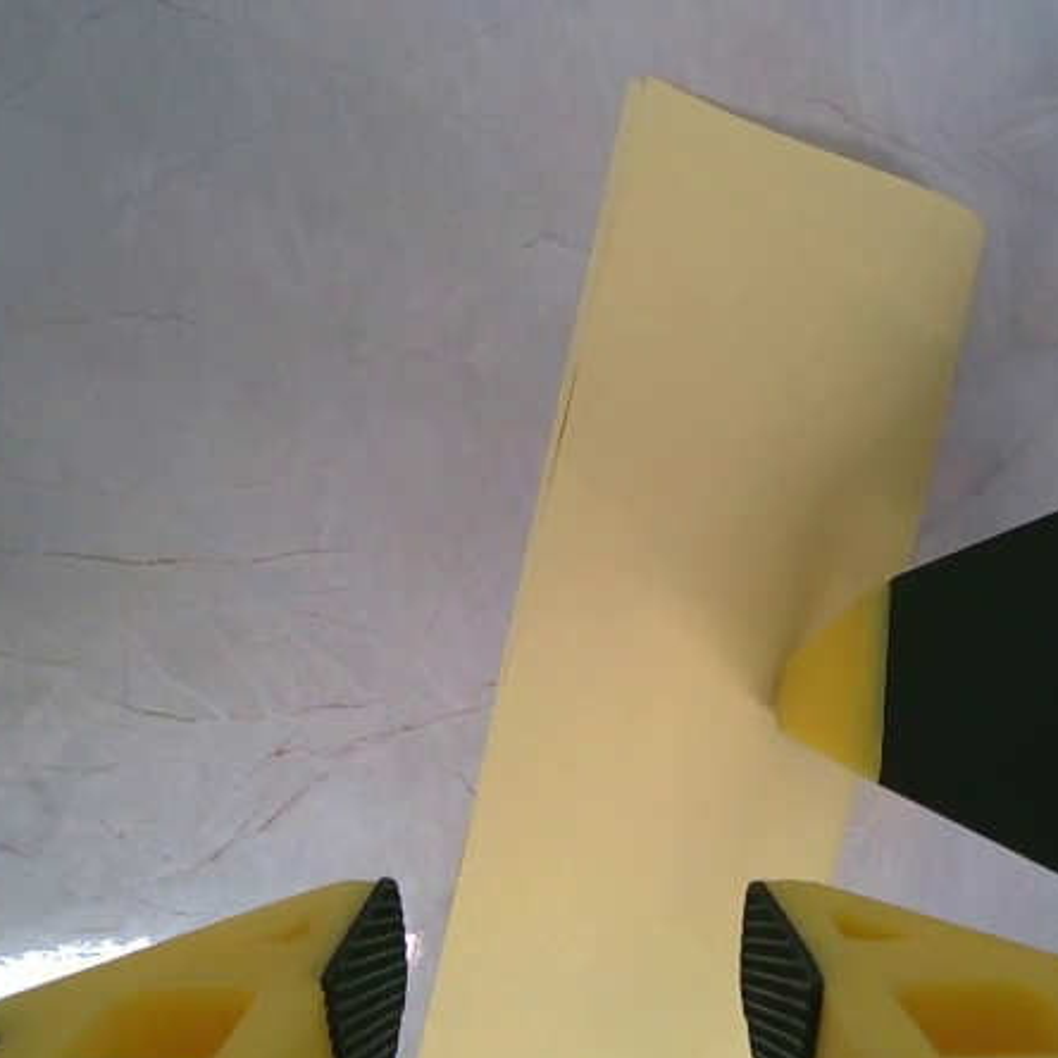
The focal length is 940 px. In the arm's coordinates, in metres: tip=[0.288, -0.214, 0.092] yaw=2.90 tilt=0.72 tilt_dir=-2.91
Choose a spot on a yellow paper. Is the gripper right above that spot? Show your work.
Yellow paper: at (763, 346)
Going straight down, the gripper lands at: (284, 743)
Gap right in the image ≈ 0.108 m
Gap up in the image ≈ 0.068 m
Image right, in the arm's axes = (cos(yaw), sin(yaw)) = (cos(2.90), sin(2.90)) = (-0.971, 0.239)
Image up, in the arm's axes = (-sin(yaw), cos(yaw)) = (-0.239, -0.971)
Move = gap right × image right + gap up × image up = 0.108 × (-0.971, 0.239) + 0.068 × (-0.239, -0.971) = (-0.121, -0.040) m
Goal = tip + move = (0.288, -0.214) + (-0.121, -0.040) = (0.167, -0.254) m
Distance to move = √((-0.121)² + (-0.040)²) = 0.127 m
Lined up (within 0.02 m)? 0.127 ≥ 0.02, so no
